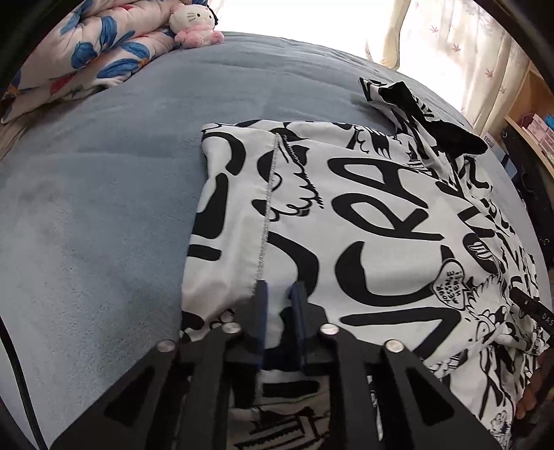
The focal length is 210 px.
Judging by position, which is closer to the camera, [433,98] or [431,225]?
[431,225]

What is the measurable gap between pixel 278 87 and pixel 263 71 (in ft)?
0.291

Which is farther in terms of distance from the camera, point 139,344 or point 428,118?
point 428,118

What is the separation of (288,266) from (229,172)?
0.268ft

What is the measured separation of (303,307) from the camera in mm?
94

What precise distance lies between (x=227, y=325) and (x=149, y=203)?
0.119m

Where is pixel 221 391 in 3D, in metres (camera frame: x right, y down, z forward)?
(-0.016, 0.046, 0.049)

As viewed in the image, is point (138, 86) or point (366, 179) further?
point (138, 86)

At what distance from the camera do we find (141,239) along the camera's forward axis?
0.415ft

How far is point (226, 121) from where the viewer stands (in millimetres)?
225

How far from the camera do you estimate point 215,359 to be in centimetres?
6.0

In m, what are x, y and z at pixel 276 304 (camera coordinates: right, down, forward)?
(0.000, 0.038, 0.112)

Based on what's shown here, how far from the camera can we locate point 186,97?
25.2 centimetres

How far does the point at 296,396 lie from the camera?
7.8 centimetres

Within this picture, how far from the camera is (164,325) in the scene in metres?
0.101

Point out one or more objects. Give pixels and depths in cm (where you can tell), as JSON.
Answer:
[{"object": "Hello Kitty plush", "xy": [194, 24]}, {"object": "floral quilt", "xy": [86, 55]}, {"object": "blue-grey bed", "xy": [103, 207], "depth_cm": 13.3}]

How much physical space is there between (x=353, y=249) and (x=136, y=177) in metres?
0.188

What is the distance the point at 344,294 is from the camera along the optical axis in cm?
12.1
